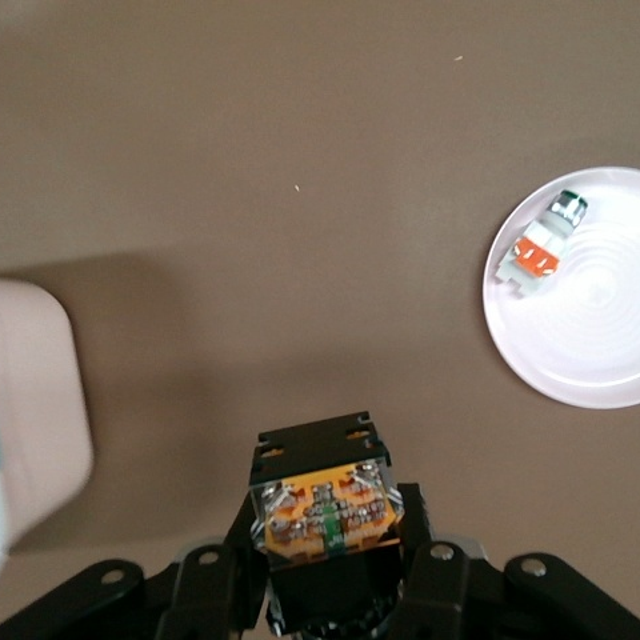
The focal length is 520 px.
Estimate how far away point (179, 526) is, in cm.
46.0
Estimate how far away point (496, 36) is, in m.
0.41
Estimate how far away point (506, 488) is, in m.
0.43
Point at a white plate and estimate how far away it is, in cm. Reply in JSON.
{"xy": [628, 316], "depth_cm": 40.8}
